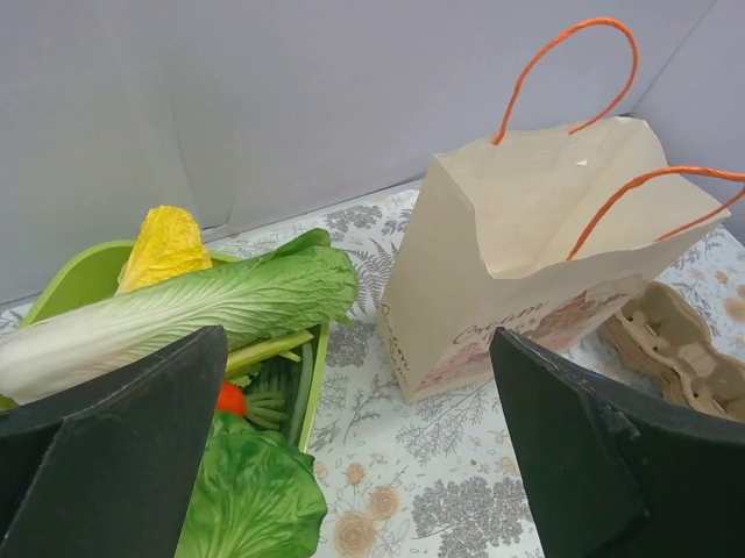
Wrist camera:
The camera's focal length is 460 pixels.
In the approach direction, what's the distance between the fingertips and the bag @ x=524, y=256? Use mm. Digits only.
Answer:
281
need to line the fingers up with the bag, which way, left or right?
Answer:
right
